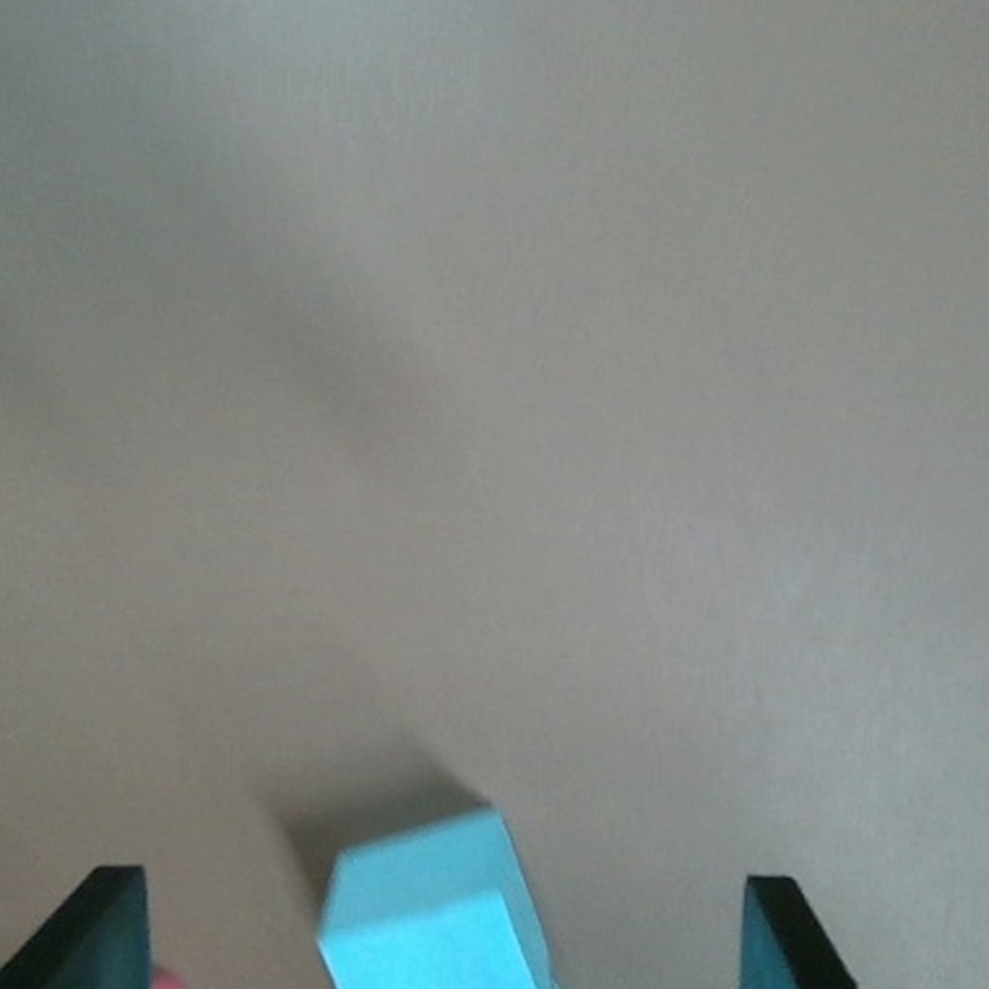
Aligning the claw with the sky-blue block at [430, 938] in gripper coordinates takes 1 inch to the left and 3 inches down.
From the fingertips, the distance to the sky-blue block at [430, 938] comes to 6 inches.
